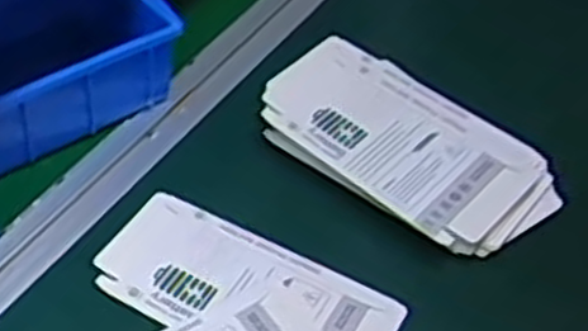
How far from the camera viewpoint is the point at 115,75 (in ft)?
2.100

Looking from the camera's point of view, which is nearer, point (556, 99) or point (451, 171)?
point (451, 171)

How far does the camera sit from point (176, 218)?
0.600 metres

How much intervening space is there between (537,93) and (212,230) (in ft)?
1.947

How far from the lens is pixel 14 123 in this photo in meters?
0.603

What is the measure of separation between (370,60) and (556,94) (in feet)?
1.460

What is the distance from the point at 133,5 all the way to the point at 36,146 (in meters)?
0.116

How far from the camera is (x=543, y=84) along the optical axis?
3.520 ft

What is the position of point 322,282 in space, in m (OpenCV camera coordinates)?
(0.017, 0.069, 0.577)

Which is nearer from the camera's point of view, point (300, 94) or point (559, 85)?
point (300, 94)

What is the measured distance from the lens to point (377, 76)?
2.228 ft

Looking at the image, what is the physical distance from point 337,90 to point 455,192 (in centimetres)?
10.9

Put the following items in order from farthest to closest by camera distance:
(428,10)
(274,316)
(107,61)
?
(428,10)
(107,61)
(274,316)

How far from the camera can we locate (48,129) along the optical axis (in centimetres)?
62.4

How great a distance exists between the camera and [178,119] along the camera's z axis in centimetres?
68.5

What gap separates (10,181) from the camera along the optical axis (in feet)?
2.022

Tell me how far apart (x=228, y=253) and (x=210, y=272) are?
0.017 meters

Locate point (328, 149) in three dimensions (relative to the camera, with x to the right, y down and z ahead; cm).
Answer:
(2.2, -1.0, 63.7)

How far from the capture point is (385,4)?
0.985 m

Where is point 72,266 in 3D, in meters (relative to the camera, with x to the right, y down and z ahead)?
(-0.129, 0.059, 0.561)

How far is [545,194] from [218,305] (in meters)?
0.223

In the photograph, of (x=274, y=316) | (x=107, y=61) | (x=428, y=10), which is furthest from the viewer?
(x=428, y=10)

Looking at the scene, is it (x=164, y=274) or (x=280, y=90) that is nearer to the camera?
(x=164, y=274)
